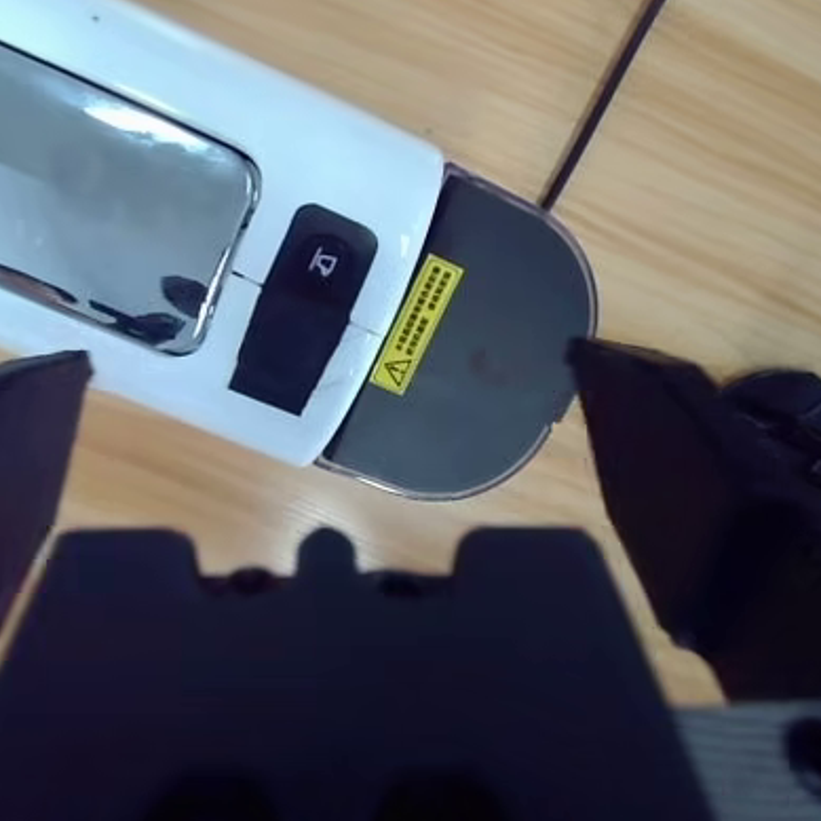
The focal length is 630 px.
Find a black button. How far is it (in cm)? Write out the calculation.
Position in the image: (300, 302)
Endpoints: (266, 403), (341, 215)
Apparent span = √((341 − 266)² + (403 − 215)²) = 202 px
Physical span ≈ 4.8 cm
Depth = focal length × physical span / apparent span = 630 × 4.8 / 202 = 15.0 cm
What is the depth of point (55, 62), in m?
0.137
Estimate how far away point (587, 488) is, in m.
0.393
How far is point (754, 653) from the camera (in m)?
0.075
